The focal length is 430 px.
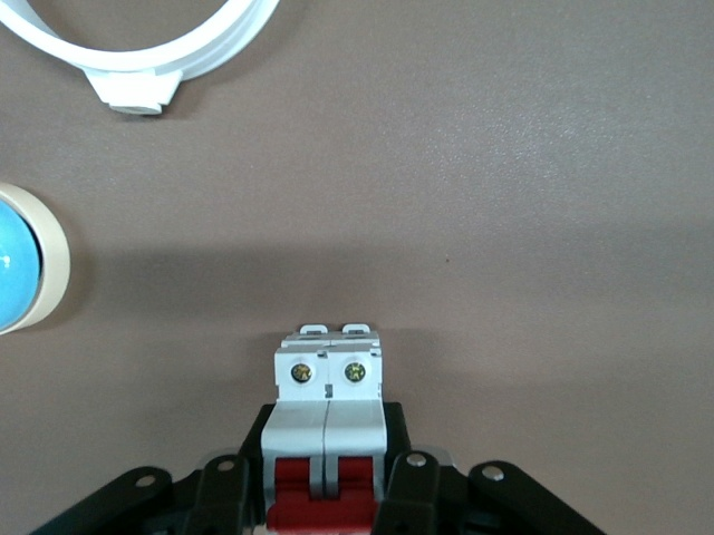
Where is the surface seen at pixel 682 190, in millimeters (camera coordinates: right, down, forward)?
(131, -32, 174)

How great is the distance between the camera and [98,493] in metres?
0.103

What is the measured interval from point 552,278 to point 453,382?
6.1 cm

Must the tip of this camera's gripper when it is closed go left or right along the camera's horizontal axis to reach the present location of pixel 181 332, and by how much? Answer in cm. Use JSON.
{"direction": "left", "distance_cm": 6.6}

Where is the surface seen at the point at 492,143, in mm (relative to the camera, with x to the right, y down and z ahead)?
(53, -51, 173)

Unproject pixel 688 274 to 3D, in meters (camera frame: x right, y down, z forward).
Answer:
(0.137, 0.002, 0.178)

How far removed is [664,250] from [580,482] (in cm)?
10.8

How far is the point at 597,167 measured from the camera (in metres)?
0.173

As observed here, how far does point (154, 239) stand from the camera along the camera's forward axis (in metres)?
0.180

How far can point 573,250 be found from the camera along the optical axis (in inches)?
7.00

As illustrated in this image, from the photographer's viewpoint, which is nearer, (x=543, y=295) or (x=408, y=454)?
(x=408, y=454)

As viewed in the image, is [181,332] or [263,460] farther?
[181,332]

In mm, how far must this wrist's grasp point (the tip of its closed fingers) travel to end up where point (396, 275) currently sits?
65

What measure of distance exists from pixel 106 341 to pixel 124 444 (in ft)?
0.158

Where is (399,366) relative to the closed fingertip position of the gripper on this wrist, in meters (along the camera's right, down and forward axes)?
(0.028, -0.018, 0.022)

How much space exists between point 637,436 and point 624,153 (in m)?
0.123

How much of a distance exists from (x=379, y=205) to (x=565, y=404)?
11.8 centimetres

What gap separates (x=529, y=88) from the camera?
169 millimetres

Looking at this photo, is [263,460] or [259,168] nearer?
[263,460]

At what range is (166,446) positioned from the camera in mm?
193

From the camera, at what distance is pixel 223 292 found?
0.183 m

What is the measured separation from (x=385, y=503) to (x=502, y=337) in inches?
4.29

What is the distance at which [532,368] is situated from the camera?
0.607 feet

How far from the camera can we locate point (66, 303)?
0.185 metres

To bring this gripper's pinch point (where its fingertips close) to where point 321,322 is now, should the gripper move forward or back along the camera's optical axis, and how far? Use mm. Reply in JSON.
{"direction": "forward", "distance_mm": 20}
